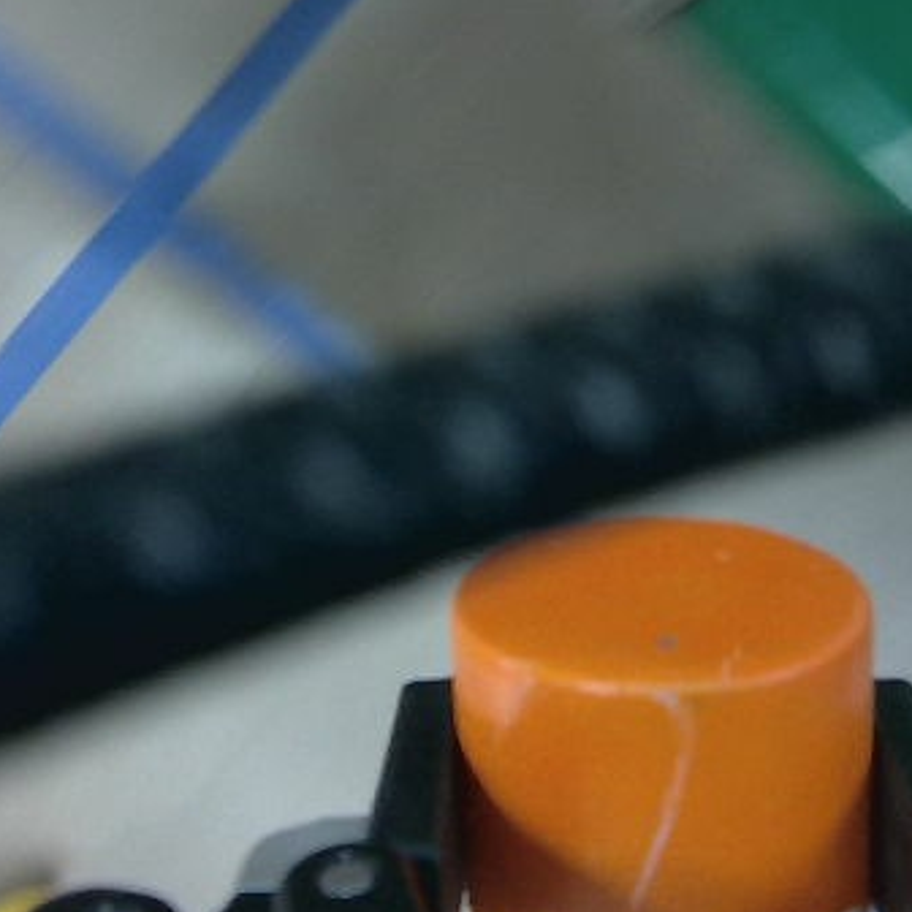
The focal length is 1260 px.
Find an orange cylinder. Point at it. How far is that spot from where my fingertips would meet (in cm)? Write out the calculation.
Where the fingertips would meet: pixel (653, 752), depth ~ 16.0 cm
Orange cylinder: pixel (666, 674), depth ~ 12.2 cm
Forward = object depth - fingertip depth = 12.2 - 16.0 = -3.8 cm
Right of the fingertips ~ -0.2 cm
Down from the fingertips ~ -2.1 cm
Total distance = sqrt(forward**2 + right**2 + down**2) = sqrt((-3.8)**2 + (-0.2)**2 + (-2.1)**2) = 4.3 cm
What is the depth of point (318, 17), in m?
0.26
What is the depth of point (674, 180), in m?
0.27
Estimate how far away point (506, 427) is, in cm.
15.9
